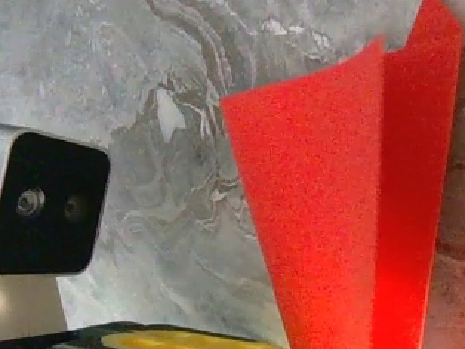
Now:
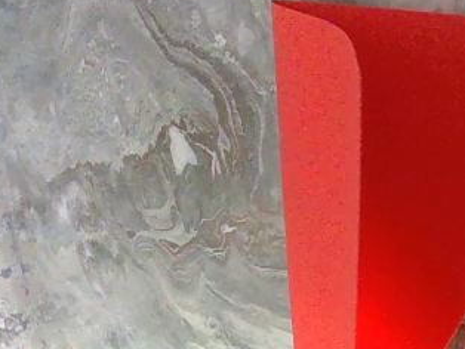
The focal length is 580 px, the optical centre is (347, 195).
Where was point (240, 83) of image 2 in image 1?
[229, 26]
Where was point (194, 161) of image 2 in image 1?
[183, 125]
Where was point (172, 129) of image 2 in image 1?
[160, 92]
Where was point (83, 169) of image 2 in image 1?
hidden
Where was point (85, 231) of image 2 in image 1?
hidden
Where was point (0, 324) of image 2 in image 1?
out of view
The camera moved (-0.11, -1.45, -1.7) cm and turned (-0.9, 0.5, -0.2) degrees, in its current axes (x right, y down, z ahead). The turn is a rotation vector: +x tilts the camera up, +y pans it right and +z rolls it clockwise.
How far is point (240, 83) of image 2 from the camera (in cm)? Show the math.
Match in image 1: (229, 26)
Lens distortion: small
Without the rotation = (229, 26) rotated by (0.9, -0.5, 0.2) degrees = (224, 15)
Shift in y = 15 − 83 = -68 px
Pixels from centre = 15 − 195 = -180 px
Depth = (focal length × move down − pixels from centre × move ahead) ÷ shift = (580 × (-1.45) − (-180) × (-1.7)) ÷ (-68) = (-841 − 306) ÷ (-68) = -1147 ÷ (-68) = 16.9 cm
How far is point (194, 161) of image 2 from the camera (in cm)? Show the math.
Match in image 1: (183, 125)
Lens distortion: small
Without the rotation = (183, 125) rotated by (0.9, -0.5, 0.2) degrees = (177, 115)
Shift in y = 115 − 161 = -46 px
Pixels from centre = 115 − 195 = -80 px
Depth = (focal length × move down − pixels from centre × move ahead) ÷ shift = (580 × (-1.45) − (-80) × (-1.7)) ÷ (-46) = (-841 − 136) ÷ (-46) = -977 ÷ (-46) = 21.2 cm
